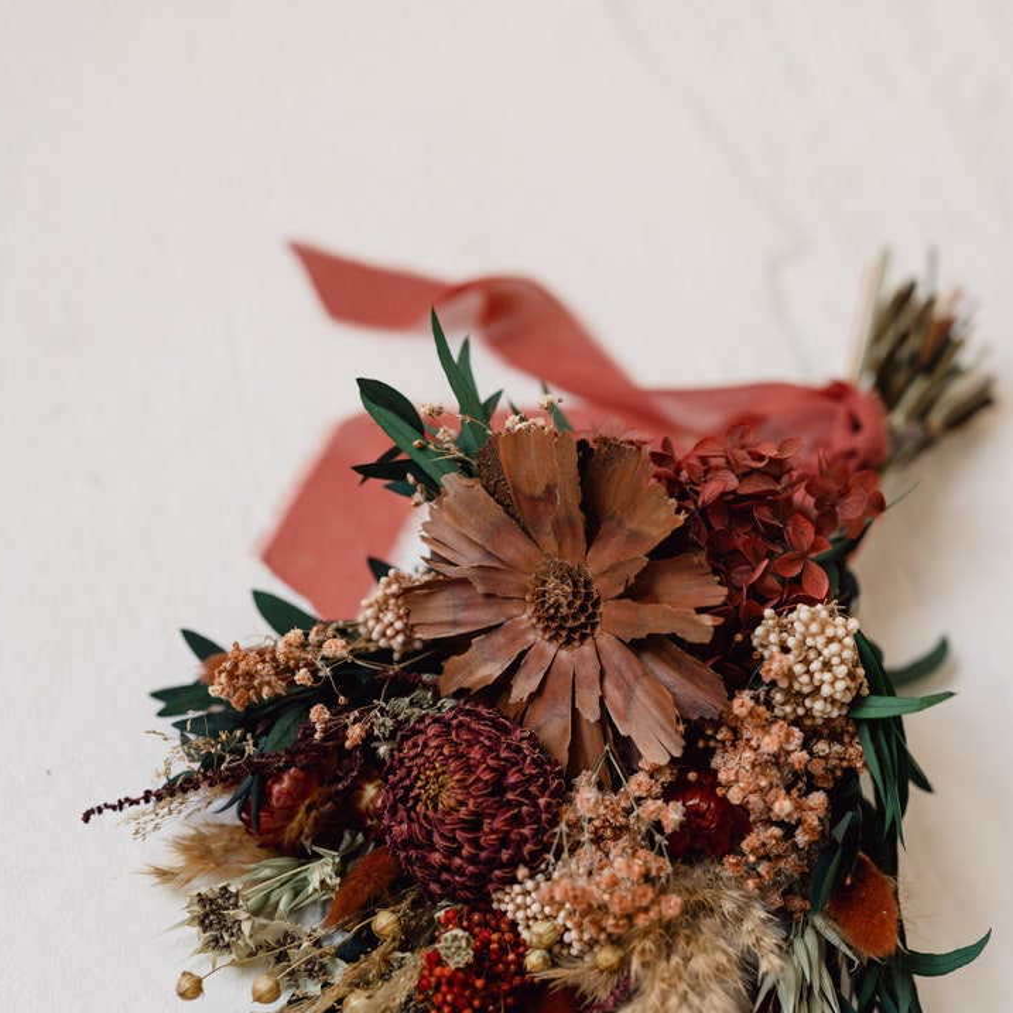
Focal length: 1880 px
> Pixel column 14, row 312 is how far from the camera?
~0.738 m
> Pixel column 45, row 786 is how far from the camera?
~0.600 m
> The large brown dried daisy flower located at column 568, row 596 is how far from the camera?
~0.515 m
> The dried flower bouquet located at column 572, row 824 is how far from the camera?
~0.505 m
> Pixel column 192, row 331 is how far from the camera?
~0.751 m
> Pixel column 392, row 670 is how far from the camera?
~0.543 m
